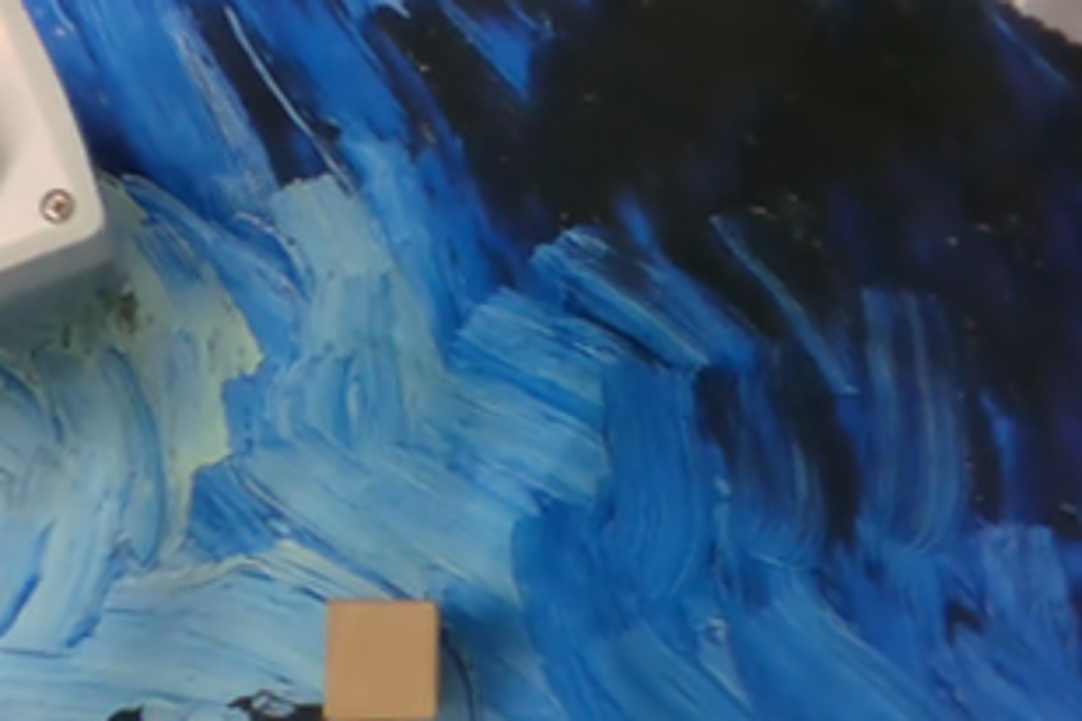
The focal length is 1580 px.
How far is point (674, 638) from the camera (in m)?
0.438
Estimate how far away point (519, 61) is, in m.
0.456
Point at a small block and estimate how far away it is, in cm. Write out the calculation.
Location: (386, 680)
Edges: (327, 663), (439, 663)
Size in the image = 439 - 327 = 112 px
Real size ~ 2.9 cm
Depth = focal length * real size / size in the image = 1580 * 2.9 / 112 = 40.9 cm
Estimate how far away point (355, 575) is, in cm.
43.3
